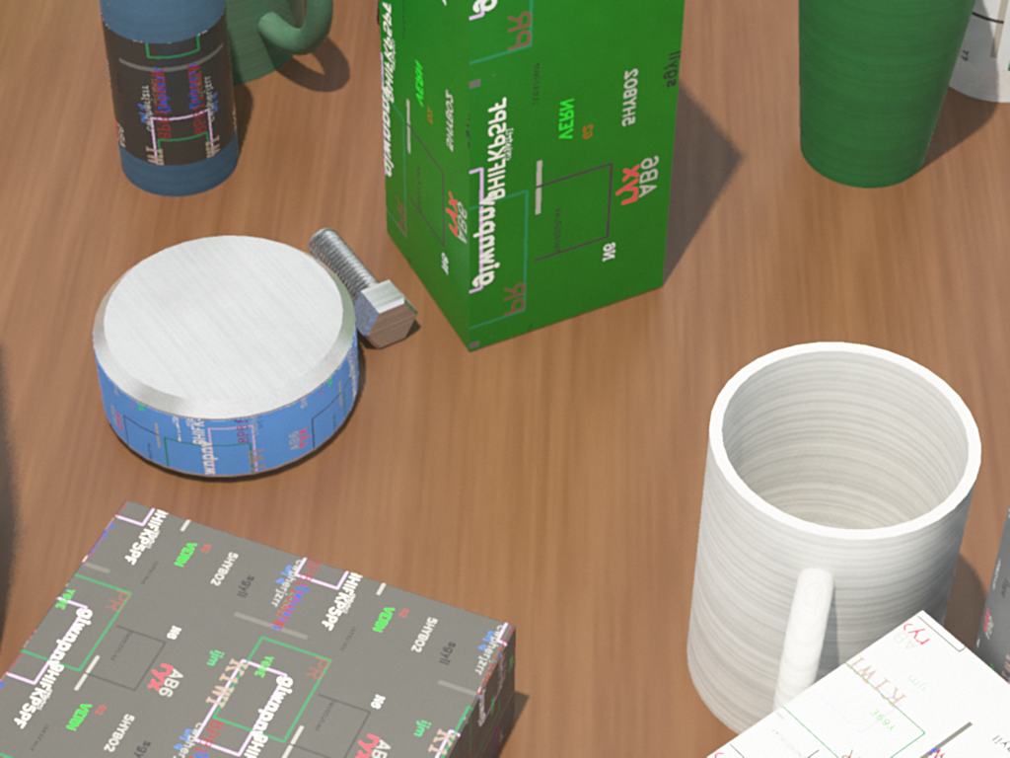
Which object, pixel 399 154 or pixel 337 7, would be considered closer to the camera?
pixel 399 154

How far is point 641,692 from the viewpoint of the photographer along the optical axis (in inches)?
27.94

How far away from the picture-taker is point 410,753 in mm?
640

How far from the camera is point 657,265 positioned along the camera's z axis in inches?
32.46

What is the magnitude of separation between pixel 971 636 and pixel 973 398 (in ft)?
0.336

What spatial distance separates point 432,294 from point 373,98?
11.4 centimetres

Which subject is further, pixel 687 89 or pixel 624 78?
pixel 687 89

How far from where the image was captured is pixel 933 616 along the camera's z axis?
26.29 inches

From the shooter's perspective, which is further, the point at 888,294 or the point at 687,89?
the point at 687,89

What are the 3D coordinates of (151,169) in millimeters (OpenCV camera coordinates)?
(-127, -75, 857)

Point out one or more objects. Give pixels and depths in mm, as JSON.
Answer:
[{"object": "bolt", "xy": [366, 293], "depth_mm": 803}, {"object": "mug", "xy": [829, 471], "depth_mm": 710}]

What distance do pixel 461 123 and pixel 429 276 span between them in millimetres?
90

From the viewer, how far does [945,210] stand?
0.864 m

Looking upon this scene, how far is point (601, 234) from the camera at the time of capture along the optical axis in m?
0.801

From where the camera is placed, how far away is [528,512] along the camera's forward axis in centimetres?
75.9

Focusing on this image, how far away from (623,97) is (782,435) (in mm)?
133

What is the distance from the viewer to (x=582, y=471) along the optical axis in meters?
0.772

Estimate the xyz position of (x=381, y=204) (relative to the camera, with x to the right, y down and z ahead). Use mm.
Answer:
(-45, -63, 863)
